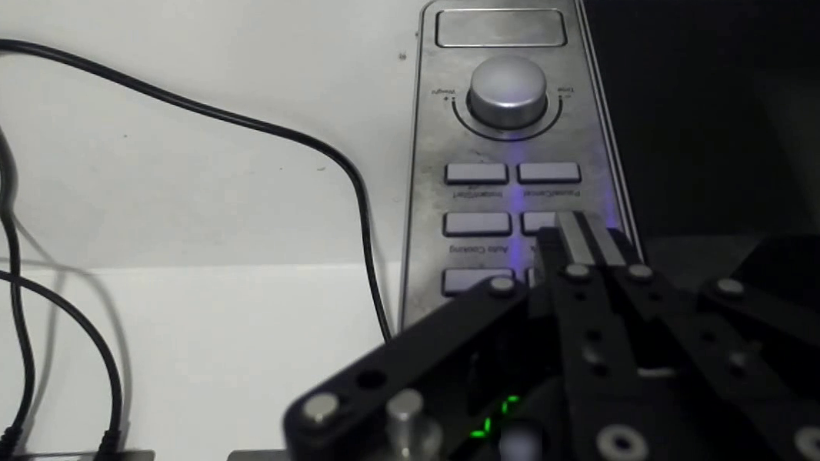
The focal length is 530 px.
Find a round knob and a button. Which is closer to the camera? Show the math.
Round knob: pixel (508, 101), depth ≈ 20.3 cm
Button: pixel (461, 223), depth ≈ 18.1 cm
Depths: 18.1 < 20.3
Closer to the camera: button
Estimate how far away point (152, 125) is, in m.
0.351
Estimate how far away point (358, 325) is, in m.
0.480
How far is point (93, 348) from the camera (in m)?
0.466
